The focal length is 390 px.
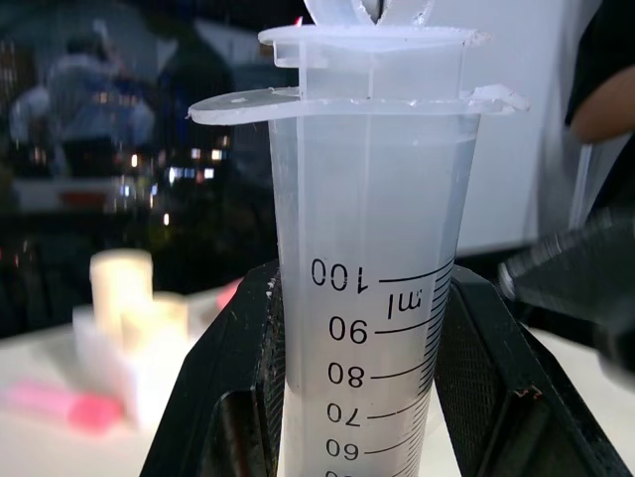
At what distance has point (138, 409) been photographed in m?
0.330

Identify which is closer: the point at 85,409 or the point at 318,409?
the point at 318,409

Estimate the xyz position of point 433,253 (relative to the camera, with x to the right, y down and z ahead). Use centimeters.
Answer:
(2.0, 0.2, 6.7)

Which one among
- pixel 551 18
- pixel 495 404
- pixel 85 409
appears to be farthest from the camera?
pixel 551 18

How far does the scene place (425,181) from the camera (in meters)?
0.063

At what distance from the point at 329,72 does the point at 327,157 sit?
0.014m

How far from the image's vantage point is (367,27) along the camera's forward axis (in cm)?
6.1

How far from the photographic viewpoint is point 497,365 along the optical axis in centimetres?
6.0

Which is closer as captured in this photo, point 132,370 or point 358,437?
point 358,437

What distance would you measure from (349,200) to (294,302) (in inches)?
0.91

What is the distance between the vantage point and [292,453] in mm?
87

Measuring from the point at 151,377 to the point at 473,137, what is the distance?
34.1 centimetres

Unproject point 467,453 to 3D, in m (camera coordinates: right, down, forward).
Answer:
(0.027, 0.038, 0.070)

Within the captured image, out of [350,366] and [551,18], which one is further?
[551,18]

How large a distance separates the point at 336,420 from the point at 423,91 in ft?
0.208

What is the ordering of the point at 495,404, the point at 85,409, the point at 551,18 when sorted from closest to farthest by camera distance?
the point at 495,404 < the point at 85,409 < the point at 551,18

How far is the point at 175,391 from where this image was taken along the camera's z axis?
0.198 feet

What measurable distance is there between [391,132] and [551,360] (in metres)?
0.044

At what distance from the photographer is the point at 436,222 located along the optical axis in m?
0.066

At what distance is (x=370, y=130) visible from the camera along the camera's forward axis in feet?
0.200

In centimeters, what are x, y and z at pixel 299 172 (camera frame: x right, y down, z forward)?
(-0.3, -1.2, 6.6)

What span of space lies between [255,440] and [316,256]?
31 millimetres

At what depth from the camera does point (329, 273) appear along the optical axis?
6.8 centimetres
